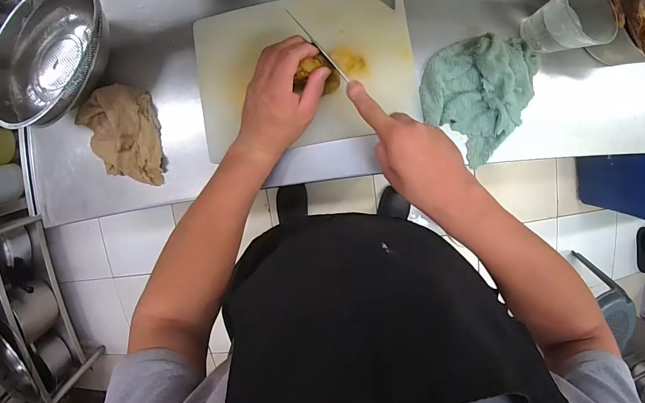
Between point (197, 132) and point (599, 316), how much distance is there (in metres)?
0.539

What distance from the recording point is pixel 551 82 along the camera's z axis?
1.765 ft

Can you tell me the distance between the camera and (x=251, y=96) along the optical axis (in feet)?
1.329

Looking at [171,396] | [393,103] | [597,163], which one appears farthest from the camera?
[597,163]

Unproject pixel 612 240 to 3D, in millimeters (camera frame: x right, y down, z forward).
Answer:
(1421, 176, 1324)

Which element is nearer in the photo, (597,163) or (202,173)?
(202,173)

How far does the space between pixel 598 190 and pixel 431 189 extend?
4.201ft

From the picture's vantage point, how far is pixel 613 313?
0.949 m

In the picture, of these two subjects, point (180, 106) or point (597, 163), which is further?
point (597, 163)

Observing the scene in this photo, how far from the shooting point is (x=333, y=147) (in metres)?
0.478

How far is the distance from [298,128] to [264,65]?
3.32 inches

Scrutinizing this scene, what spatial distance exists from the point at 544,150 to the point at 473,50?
0.248 meters

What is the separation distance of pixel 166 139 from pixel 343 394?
1.391 ft

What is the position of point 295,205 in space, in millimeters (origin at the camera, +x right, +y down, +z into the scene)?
(-96, 12, 1269)

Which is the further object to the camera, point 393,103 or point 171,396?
point 393,103

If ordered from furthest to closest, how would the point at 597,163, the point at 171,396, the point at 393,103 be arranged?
the point at 597,163 → the point at 393,103 → the point at 171,396

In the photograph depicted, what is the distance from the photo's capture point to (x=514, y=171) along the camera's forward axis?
1.344m

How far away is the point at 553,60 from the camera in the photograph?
0.438m

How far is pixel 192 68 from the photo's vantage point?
45.2cm

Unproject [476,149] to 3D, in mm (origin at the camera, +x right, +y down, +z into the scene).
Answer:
(213, -76, 463)

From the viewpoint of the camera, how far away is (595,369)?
0.727 feet

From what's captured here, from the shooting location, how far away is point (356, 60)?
442mm

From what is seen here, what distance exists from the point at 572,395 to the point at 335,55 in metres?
0.462
